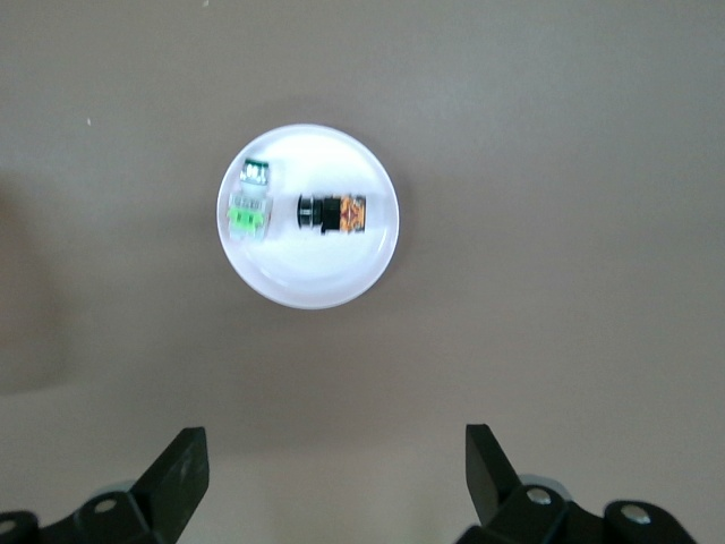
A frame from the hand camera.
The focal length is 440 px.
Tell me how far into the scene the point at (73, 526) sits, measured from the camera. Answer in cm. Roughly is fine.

I'd estimate 10cm.

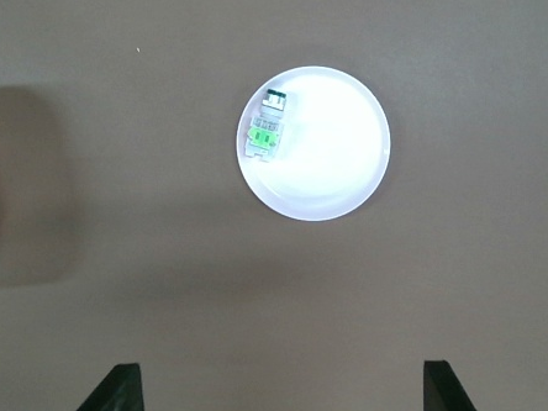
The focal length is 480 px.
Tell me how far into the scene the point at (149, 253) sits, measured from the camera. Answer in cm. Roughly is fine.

I'd estimate 64cm.

